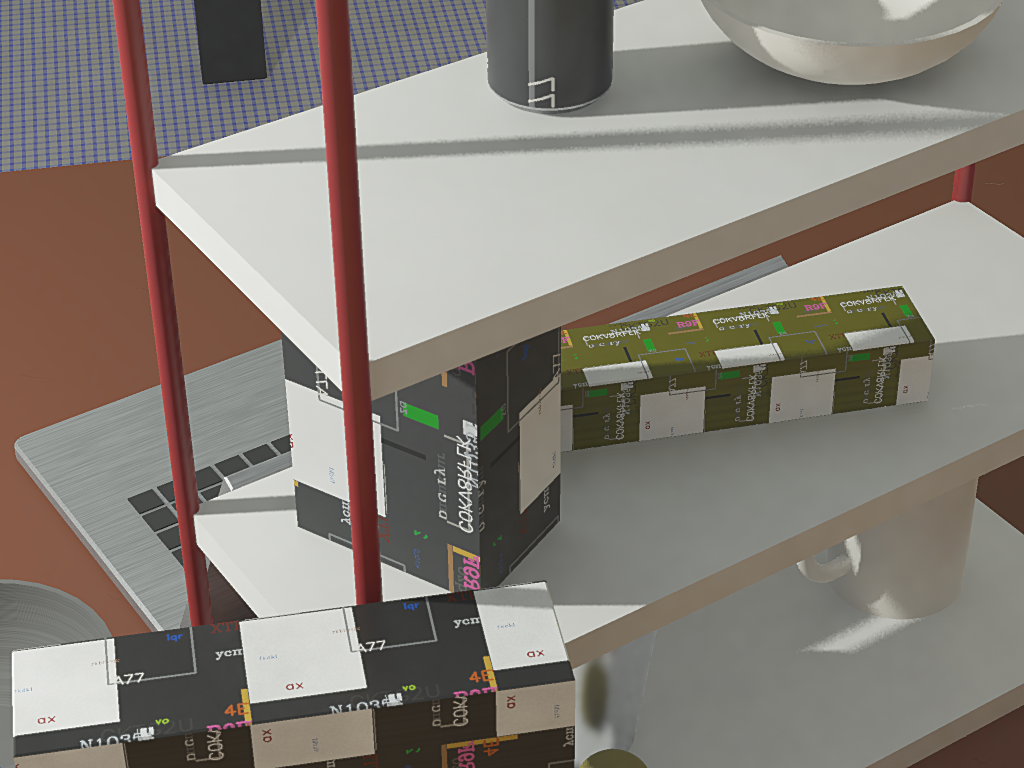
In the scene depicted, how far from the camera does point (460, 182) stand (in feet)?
3.035

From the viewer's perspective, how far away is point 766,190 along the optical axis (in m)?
0.918

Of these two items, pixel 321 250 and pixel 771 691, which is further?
pixel 771 691

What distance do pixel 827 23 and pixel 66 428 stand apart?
0.591 metres

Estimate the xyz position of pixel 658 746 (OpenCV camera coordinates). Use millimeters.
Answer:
(75, 185, 1180)

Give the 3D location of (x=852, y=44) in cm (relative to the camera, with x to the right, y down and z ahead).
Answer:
(13.8, -13.7, 93.5)

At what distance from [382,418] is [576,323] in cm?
55.2

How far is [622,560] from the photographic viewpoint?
1018 mm

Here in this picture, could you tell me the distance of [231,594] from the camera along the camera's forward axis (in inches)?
47.21

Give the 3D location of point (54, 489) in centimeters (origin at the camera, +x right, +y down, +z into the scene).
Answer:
(-26.9, 6.2, 135.8)

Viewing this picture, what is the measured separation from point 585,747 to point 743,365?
0.219 meters

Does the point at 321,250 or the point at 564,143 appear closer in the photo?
the point at 321,250

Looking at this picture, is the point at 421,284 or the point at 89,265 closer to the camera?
the point at 421,284

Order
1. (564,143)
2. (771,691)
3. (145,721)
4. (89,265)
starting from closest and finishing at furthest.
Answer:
(145,721)
(564,143)
(771,691)
(89,265)

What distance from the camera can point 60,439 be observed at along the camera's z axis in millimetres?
1395

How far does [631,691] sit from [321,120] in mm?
343

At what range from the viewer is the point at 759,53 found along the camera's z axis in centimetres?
96.2

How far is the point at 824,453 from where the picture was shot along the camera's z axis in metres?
1.077

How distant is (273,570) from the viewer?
101.5cm

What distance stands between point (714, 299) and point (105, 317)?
1.648 feet

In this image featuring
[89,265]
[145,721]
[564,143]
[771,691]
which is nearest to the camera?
[145,721]

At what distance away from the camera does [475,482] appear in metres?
0.955

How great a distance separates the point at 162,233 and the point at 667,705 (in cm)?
40.6
